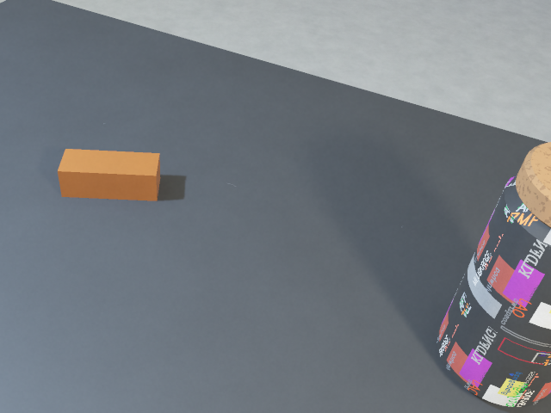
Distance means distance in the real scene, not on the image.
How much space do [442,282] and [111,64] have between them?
374 mm

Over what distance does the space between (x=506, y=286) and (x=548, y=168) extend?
0.058 meters

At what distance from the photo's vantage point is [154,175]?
0.416 m

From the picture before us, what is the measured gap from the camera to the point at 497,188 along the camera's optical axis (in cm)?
48.6

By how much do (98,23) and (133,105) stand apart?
17.2cm

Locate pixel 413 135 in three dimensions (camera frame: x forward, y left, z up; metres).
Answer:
(0.533, -0.122, 0.063)

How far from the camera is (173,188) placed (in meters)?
0.444

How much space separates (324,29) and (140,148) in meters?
1.918

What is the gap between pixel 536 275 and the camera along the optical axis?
0.271 m

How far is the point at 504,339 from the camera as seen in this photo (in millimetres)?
300

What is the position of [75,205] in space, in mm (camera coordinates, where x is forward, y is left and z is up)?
(419, 143, 1)

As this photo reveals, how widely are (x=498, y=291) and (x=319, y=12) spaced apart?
7.384ft

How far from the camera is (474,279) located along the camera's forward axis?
12.12 inches

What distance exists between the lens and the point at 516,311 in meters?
0.287

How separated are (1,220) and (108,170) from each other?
0.079 m

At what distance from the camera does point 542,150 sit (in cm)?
28.0

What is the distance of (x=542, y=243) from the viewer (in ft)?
0.859

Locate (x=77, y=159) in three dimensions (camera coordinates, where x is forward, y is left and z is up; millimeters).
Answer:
(420, 142, 34)
